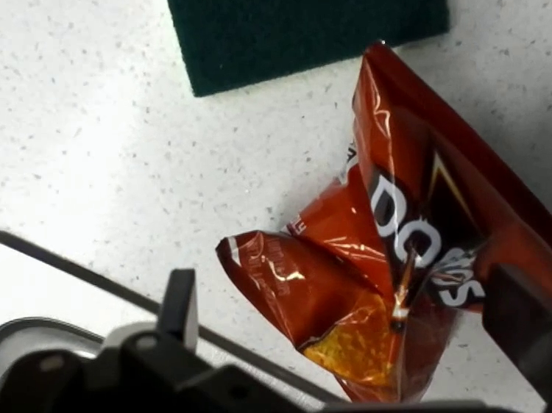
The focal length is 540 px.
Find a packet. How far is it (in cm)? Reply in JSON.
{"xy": [361, 281], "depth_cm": 21.8}
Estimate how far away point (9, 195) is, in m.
0.276
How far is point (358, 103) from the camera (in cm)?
19.7
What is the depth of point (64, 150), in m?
0.266
